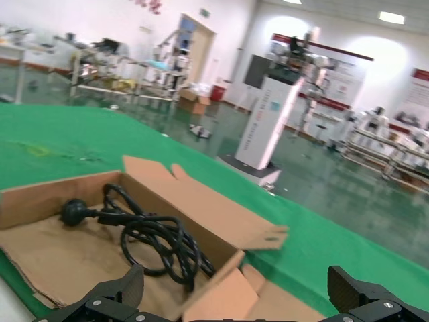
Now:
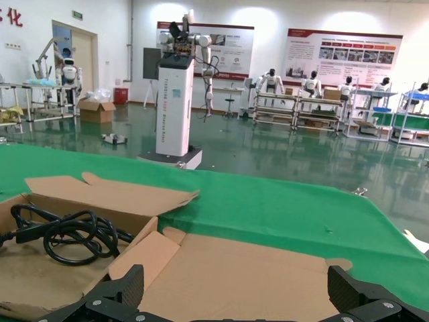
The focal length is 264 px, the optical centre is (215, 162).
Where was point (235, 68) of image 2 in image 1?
[338, 96]
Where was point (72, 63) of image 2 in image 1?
[186, 54]
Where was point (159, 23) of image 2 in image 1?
[275, 34]
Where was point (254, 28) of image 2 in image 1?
[373, 60]
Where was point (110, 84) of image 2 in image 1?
[212, 81]
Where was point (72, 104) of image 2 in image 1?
[174, 89]
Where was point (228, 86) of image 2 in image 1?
[324, 112]
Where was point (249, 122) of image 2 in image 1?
[335, 156]
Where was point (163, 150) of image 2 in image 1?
[242, 158]
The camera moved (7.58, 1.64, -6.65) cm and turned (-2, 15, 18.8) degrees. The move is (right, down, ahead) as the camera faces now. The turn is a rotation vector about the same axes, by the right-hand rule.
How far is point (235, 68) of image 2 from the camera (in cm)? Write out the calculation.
In image 1: (338, 96)
Lens distortion: small
Without the rotation = (338, 96) rotated by (2, -15, -18.8) degrees = (237, 68)
Shift in x = 237 − 235 = 2 px, too small to triangulate
Depth by eye ≈ 647.6 cm
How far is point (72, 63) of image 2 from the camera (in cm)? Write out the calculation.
In image 1: (186, 54)
Lens distortion: small
Without the rotation = (186, 54) rotated by (2, -15, -18.8) degrees = (73, 62)
Shift in x = 73 − 72 = 1 px, too small to triangulate
Depth by eye ≈ 522.2 cm
